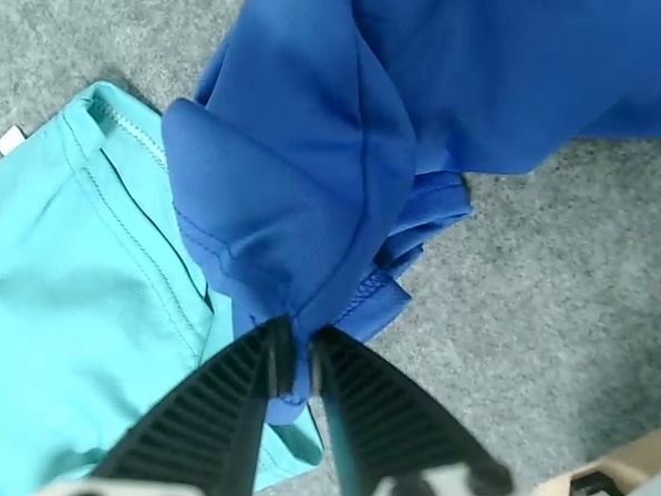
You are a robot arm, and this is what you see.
Q1. Determine whether the small white tag @ <11, 142> or the point at <528, 461> is closer to the camera.
A1. The small white tag @ <11, 142>

Q2. depth from camera for the point at <499, 270>
A2. 20.1 cm

Q3. How far is the point at <505, 410> from me, looking through this camera?
A3. 22.1 cm

